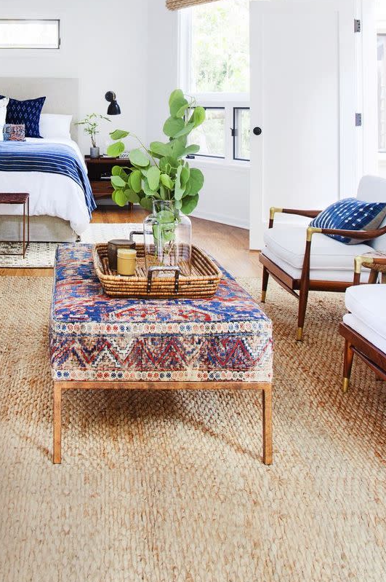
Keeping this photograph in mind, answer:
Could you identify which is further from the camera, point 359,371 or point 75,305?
point 359,371

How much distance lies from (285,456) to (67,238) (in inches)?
155

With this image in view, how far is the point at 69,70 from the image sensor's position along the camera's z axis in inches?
321

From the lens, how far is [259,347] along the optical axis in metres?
2.10

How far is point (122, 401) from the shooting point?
2578 millimetres

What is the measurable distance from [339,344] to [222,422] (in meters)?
1.11

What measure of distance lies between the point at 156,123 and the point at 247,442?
639cm

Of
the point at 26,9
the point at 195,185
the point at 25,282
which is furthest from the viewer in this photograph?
the point at 26,9

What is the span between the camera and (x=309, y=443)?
7.46 feet

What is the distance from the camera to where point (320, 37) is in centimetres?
528

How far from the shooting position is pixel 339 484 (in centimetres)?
199

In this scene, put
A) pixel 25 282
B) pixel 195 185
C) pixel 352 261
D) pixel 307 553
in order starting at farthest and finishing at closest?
1. pixel 25 282
2. pixel 352 261
3. pixel 195 185
4. pixel 307 553

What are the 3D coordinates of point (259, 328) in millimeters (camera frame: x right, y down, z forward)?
(205, 116, 2102)

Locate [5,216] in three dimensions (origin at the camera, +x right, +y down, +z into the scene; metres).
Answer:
(-1.55, -0.61, 5.67)

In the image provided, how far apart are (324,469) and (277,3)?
424 centimetres

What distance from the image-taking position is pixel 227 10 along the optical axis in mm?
7052

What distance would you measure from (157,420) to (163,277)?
20.2 inches

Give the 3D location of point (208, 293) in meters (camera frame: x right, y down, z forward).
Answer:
(0.05, 0.01, 2.34)

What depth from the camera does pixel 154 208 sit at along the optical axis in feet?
8.58

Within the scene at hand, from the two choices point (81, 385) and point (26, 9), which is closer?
point (81, 385)

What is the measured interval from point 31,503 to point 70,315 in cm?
56

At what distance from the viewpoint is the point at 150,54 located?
8.08m

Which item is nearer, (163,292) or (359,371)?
(163,292)
